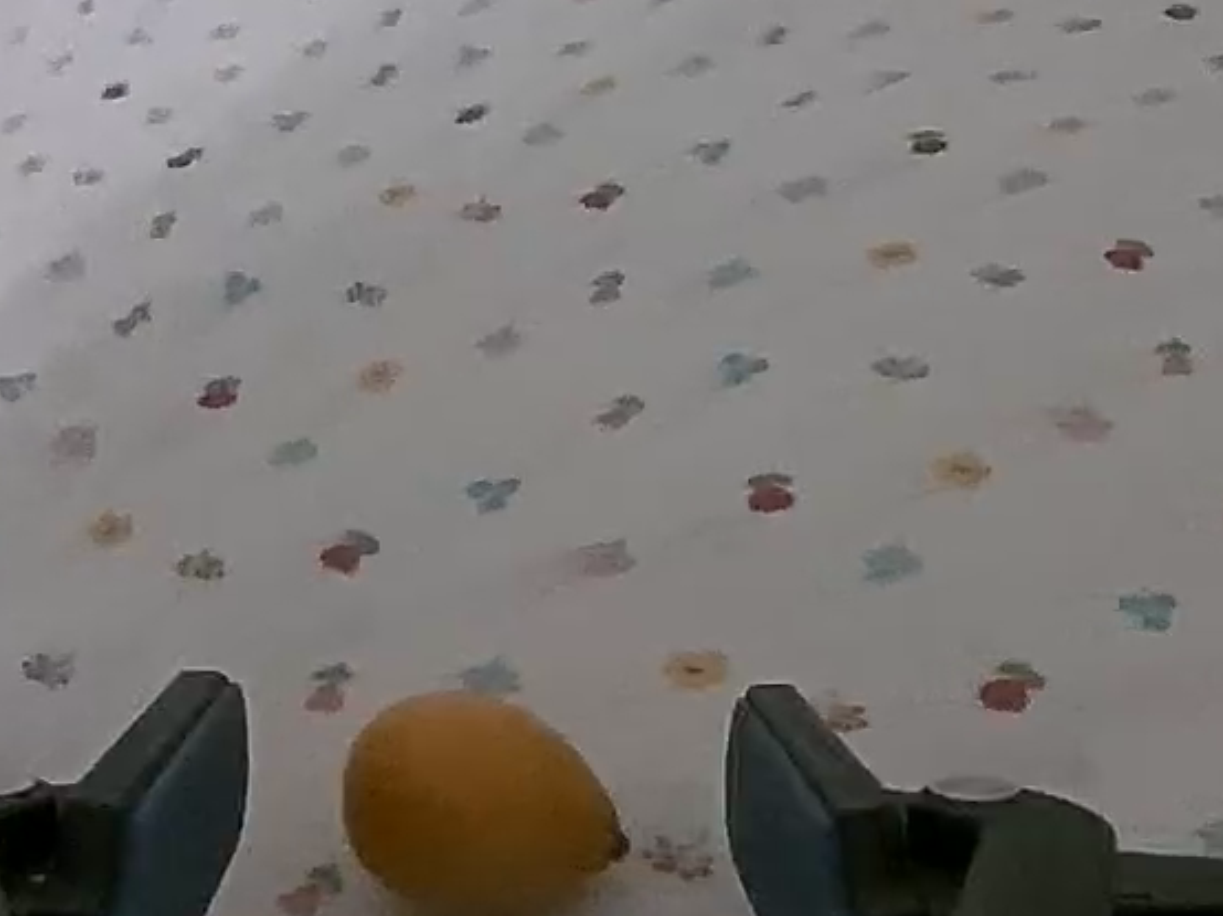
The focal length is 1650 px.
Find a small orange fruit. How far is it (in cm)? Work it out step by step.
Location: (473, 808)
Edges: (393, 890), (553, 731)
Span in pixels = √((553 − 393)² + (890 − 731)²) = 226 px
True span ≈ 2.3 cm
Distance = focal length × true span / span in pixels = 1650 × 2.3 / 226 = 16.8 cm
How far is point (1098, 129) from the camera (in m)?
0.267
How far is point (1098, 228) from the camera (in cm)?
24.4
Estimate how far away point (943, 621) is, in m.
0.189
